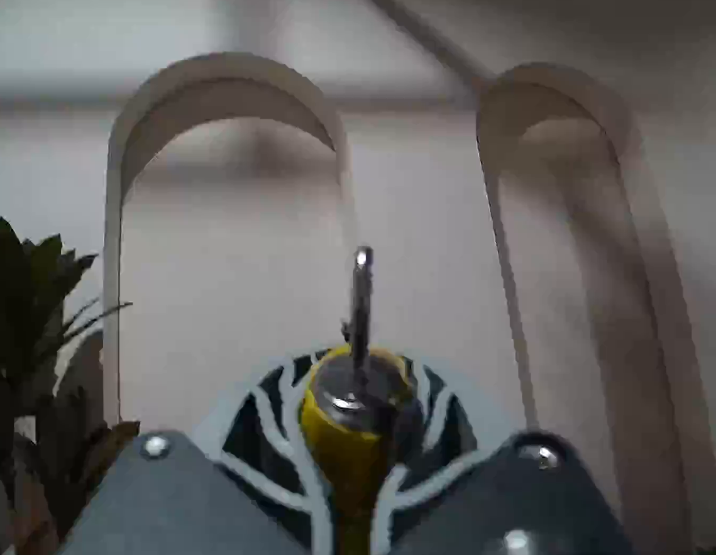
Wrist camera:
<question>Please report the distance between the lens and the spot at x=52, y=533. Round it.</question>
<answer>1.3 meters</answer>
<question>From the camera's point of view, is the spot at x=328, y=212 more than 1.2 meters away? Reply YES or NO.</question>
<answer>YES</answer>
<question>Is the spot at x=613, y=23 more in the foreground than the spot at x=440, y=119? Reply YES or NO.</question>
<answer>NO</answer>
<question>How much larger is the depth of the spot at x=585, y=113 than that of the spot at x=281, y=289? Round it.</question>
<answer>0.4 meters</answer>
